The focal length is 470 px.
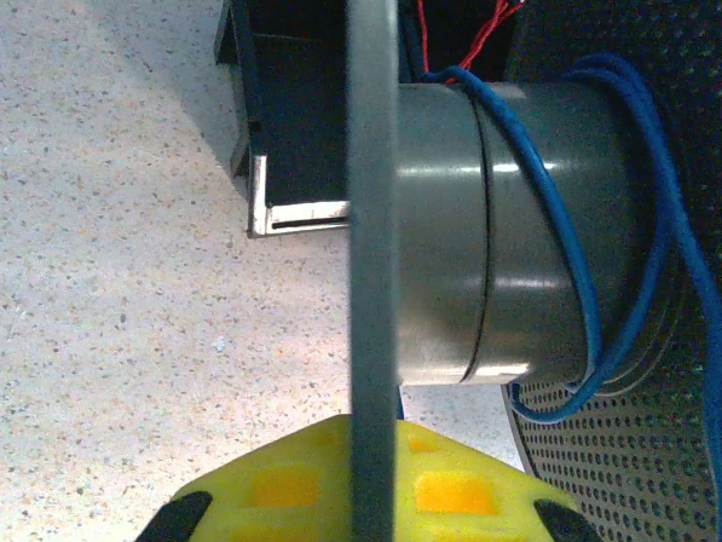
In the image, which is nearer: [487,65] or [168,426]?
[168,426]

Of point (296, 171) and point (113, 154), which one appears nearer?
point (113, 154)

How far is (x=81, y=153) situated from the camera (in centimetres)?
31.3

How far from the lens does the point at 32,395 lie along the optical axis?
0.281 m

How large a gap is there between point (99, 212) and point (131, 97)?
0.086 metres

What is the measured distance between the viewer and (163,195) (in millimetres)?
329

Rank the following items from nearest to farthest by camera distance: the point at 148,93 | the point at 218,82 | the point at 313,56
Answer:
the point at 148,93 < the point at 218,82 < the point at 313,56

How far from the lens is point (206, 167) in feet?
1.127

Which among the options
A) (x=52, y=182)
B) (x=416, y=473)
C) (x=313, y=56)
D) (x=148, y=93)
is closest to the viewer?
(x=416, y=473)

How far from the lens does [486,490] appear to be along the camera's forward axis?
0.067m

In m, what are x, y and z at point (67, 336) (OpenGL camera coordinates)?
(-0.183, -0.041, -0.293)

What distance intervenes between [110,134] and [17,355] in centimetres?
15.3

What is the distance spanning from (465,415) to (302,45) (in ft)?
1.102

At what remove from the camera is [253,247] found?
34.8 centimetres

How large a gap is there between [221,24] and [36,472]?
0.313m

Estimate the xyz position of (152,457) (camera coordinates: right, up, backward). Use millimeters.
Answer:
(-133, -120, -300)

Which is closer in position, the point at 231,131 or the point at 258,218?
the point at 258,218

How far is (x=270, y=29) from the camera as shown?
370mm

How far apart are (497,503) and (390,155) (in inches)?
1.93

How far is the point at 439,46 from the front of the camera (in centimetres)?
41.8

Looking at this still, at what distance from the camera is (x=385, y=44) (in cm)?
4.3

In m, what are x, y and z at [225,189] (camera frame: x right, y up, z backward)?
(-0.099, 0.060, -0.346)
